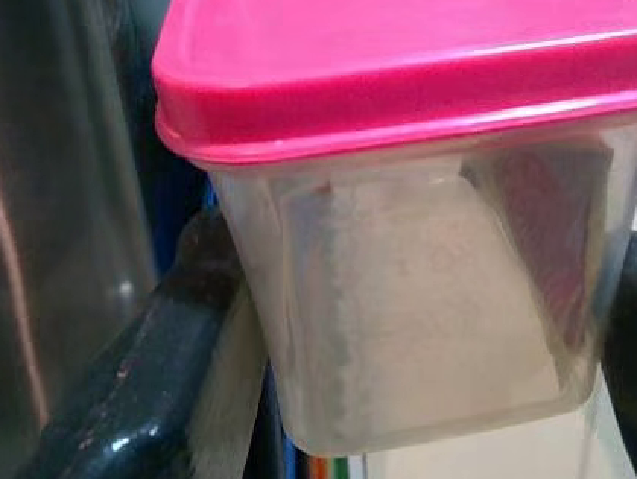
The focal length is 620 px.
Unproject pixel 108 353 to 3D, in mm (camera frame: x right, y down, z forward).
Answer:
(-22, 12, 69)

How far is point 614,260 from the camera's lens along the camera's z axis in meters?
0.078

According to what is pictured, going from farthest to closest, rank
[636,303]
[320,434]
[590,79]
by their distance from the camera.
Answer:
[320,434], [636,303], [590,79]

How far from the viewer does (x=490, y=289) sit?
0.276 ft

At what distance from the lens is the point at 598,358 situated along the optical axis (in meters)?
0.095

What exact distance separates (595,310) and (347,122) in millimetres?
49

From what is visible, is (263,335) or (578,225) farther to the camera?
(263,335)

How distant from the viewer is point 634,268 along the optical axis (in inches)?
3.20

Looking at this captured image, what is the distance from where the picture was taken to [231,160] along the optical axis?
0.062 m

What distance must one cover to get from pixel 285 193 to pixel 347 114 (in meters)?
0.012

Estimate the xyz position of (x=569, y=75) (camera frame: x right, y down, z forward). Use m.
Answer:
(0.025, -0.017, 0.059)

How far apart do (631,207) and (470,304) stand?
0.086 ft

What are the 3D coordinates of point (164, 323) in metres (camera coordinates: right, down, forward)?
(-0.017, 0.009, 0.072)

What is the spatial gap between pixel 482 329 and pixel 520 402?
20mm

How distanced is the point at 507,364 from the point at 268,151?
56 millimetres

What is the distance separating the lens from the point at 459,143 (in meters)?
0.063

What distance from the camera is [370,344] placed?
92mm

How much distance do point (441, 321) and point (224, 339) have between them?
1.31 inches

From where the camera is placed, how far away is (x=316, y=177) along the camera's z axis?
0.066 meters

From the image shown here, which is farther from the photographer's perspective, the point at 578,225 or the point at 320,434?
the point at 320,434

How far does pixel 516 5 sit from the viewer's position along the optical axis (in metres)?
0.068

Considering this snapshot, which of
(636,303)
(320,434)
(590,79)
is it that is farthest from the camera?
(320,434)

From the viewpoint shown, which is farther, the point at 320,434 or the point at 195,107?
the point at 320,434
